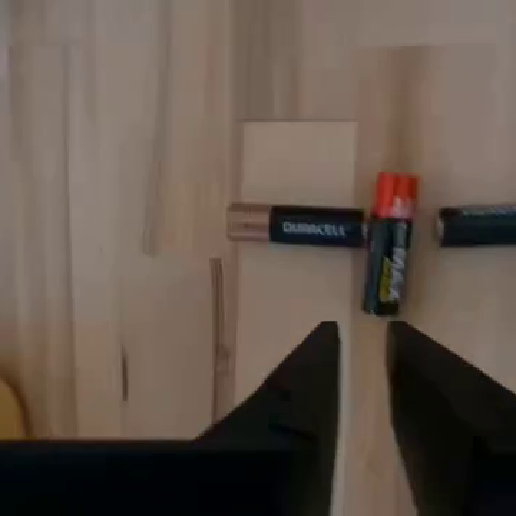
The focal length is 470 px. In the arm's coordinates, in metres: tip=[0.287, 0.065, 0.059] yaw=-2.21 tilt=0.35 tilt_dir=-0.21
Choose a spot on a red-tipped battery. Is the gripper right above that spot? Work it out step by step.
Red-tipped battery: at (389, 265)
Going straight down, the gripper lands at: (367, 313)
Gap right in the image ≈ 0.007 m
Gap up in the image ≈ 0.016 m
Image right, in the arm's axes = (cos(yaw), sin(yaw)) = (cos(-2.21), sin(-2.21)) = (-0.597, -0.803)
Image up, in the arm's axes = (-sin(yaw), cos(yaw)) = (0.803, -0.597)
Move = gap right · image right + gap up · image up = 0.007 · (-0.597, -0.803) + 0.016 · (0.803, -0.597) = (0.009, -0.015) m
Goal = tip + move = (0.287, 0.065) + (0.009, -0.015) = (0.296, 0.050) m
Distance to move = √(0.009² + (-0.015)²) = 0.017 m
Lined up (within 0.02 m)? 0.017 < 0.02, so yes
